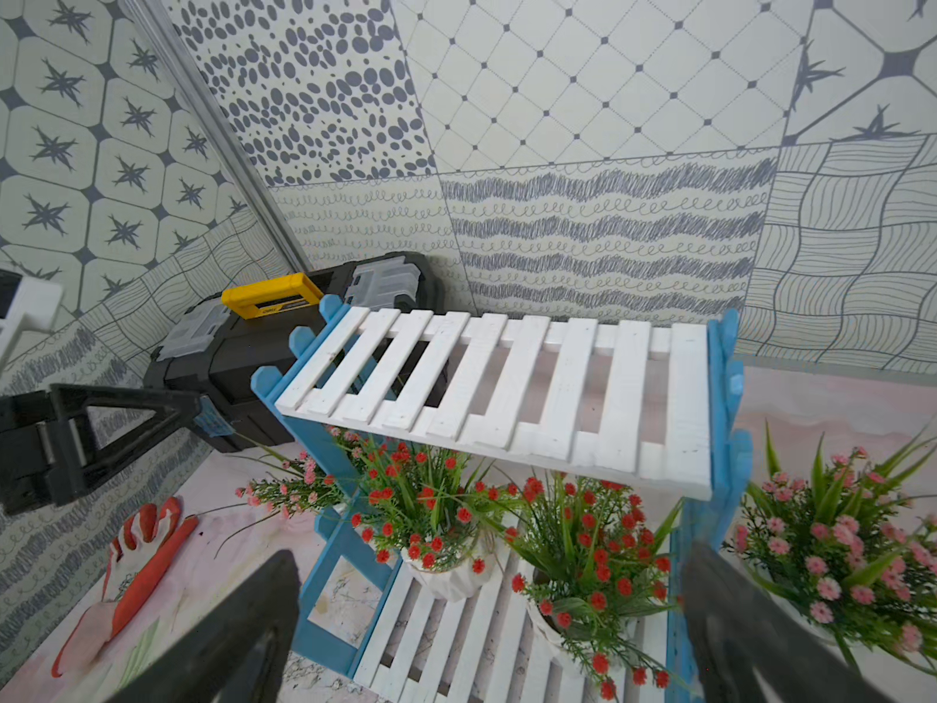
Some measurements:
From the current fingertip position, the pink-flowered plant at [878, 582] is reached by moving 24 centimeters to the right, 14 centimeters down and 9 centimeters forward.
